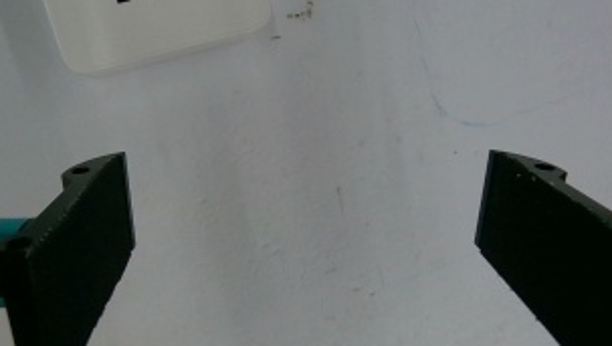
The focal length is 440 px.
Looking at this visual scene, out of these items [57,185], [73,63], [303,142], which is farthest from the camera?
[303,142]

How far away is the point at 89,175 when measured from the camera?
81 mm

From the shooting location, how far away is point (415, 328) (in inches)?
10.27

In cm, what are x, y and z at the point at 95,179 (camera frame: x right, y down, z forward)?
(-4.0, 0.1, 8.0)

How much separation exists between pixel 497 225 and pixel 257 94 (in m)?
0.14

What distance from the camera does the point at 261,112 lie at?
8.37 inches

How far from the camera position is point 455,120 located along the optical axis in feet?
0.81

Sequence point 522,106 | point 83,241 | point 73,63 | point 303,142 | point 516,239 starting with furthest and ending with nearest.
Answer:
point 522,106
point 303,142
point 73,63
point 516,239
point 83,241

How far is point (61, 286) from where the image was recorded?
0.218 ft

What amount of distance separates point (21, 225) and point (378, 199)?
191mm

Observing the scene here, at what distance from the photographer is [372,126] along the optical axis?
9.13 inches

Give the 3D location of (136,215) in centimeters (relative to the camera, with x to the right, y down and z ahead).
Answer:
(-8.1, 2.0, 20.2)

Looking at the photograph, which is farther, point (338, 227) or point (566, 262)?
point (338, 227)

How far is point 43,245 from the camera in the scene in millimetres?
61

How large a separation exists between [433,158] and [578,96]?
9.9cm

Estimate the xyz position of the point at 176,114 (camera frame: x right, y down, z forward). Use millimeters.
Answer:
(-61, -28, 200)

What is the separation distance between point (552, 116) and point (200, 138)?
0.657 feet

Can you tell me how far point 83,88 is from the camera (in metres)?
0.19

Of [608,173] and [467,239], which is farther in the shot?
[608,173]

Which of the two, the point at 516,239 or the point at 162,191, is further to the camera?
the point at 162,191

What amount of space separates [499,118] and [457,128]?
27 mm

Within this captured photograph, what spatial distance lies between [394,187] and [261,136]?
0.08m

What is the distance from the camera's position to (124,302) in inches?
8.17
